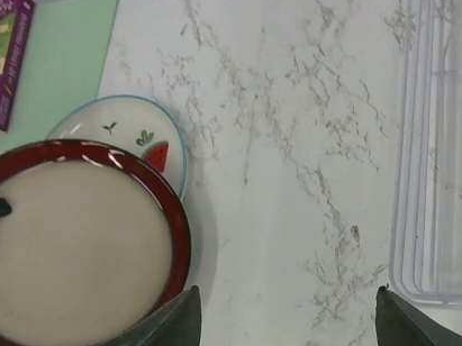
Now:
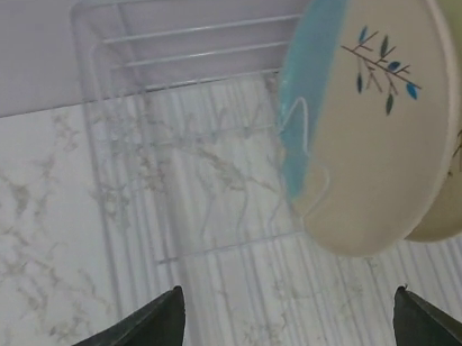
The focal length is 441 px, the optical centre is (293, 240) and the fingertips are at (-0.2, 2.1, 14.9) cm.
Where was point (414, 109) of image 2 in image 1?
out of view
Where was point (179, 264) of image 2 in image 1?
[451, 88]
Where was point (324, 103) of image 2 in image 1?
out of view
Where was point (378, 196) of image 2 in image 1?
out of view
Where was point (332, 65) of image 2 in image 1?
out of view
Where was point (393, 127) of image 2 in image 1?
out of view
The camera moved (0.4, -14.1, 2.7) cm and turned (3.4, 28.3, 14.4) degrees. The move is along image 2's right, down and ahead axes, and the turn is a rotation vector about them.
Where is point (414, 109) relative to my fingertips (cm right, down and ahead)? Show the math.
Match in image 1: out of view, so can't triangulate
Estimated depth ≈ 26.6 cm
Right of the camera = (x − centre x) × depth ÷ focal length = (414 − 293) × 26.6 ÷ 441 = 7.3 cm
Down from the camera = (y − centre y) × depth ÷ focal length = (109 − 240) × 26.6 ÷ 441 = -7.9 cm
Offset = (right, down, depth) − fingertips = (7.3, -7.9, 26.6) − (-0.2, 2.1, 14.9) = (7.5, -10.0, 11.7) cm
Between the fingers? no
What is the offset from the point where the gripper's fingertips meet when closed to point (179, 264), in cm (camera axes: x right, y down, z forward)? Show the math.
Match in image 1: (451, 88)
Lens distortion: small
Without the rotation = (451, 88) rotated by (-3.4, -28.3, -14.4) degrees = (190, 115)
Disparity in y = 115 − 264 = -149 px
Pixels from centre = 115 − 240 = -125 px
Depth = (focal length × move down − pixels from centre × move ahead) ÷ disparity = (441 × (-14.1) − (-125) × 2.7) ÷ (-149) = (-6218.1 − (-337.5)) ÷ (-149) = -5880.6 ÷ (-149) = 39.5 cm
Right of the camera = (x − centre x) × depth ÷ focal length = (179 − 293) × 39.5 ÷ 441 = -10.2 cm
Down from the camera = (y − centre y) × depth ÷ focal length = (264 − 240) × 39.5 ÷ 441 = 2.1 cm
Offset = (right, down, depth) − fingertips = (-10.2, 2.1, 39.5) − (-0.2, 2.1, 14.9) = (-10.0, 0.0, 24.6) cm
Between the fingers? no
